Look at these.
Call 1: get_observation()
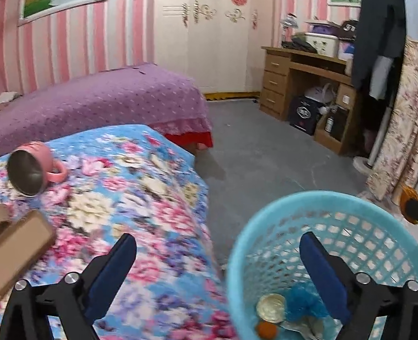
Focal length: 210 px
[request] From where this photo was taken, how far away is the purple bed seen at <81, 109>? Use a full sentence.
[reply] The depth of the purple bed seen at <81, 109> is 0.79 m.
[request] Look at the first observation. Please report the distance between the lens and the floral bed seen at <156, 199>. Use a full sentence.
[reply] Seen from the camera, the floral bed seen at <156, 199> lies at a depth of 0.24 m.
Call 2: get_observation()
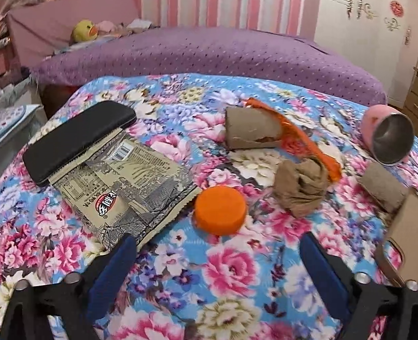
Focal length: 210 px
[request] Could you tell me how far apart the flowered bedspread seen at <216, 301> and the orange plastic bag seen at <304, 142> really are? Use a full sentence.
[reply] The orange plastic bag seen at <304, 142> lies at a distance from the flowered bedspread seen at <216, 301> of about 0.15 m.
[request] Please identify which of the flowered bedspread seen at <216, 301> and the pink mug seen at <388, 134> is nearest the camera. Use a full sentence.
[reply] Out of the flowered bedspread seen at <216, 301> and the pink mug seen at <388, 134>, closest to the camera is the flowered bedspread.
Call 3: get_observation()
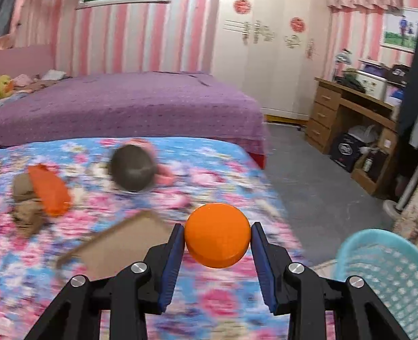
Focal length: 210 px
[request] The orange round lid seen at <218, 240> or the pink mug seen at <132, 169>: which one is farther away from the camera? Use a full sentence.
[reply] Of the orange round lid seen at <218, 240> and the pink mug seen at <132, 169>, the camera is farther from the pink mug.
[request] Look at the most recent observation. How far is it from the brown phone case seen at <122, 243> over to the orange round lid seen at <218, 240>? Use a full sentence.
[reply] A string stretched from the brown phone case seen at <122, 243> to the orange round lid seen at <218, 240> would measure 0.16 m.
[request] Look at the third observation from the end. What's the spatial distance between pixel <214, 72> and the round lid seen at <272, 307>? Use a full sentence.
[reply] The round lid seen at <272, 307> lies at a distance from pixel <214, 72> of about 2.51 m.
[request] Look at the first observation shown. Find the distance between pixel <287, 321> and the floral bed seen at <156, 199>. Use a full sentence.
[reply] The Euclidean distance from pixel <287, 321> to the floral bed seen at <156, 199> measures 0.30 m.
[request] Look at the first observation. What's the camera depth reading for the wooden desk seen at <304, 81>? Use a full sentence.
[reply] Looking through the camera, the wooden desk seen at <304, 81> is about 1.78 m away.
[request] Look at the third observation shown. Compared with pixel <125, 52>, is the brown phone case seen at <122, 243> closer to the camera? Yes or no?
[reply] Yes.
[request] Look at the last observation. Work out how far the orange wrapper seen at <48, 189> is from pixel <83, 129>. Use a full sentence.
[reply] A string stretched from the orange wrapper seen at <48, 189> to pixel <83, 129> would measure 0.76 m.
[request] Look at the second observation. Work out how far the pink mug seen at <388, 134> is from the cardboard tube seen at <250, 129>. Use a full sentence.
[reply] From the pink mug seen at <388, 134> to the cardboard tube seen at <250, 129> it is 0.23 m.
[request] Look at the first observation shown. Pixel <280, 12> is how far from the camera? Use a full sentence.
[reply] Pixel <280, 12> lies at roughly 2.09 m from the camera.
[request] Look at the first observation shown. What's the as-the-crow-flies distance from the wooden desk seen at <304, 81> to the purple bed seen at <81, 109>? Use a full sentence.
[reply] The 3D distance between the wooden desk seen at <304, 81> and the purple bed seen at <81, 109> comes to 1.90 m.
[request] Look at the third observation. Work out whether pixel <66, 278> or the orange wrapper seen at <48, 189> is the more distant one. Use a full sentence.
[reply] Of the two, pixel <66, 278> and the orange wrapper seen at <48, 189>, the farther is the orange wrapper seen at <48, 189>.
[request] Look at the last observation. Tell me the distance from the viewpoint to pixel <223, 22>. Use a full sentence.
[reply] The distance between the lens and pixel <223, 22> is 1.89 m.
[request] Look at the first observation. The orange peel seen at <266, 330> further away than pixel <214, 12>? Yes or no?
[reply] No.
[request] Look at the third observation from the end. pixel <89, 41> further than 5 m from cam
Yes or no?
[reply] No.
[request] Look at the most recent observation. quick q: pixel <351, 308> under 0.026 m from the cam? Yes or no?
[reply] No.
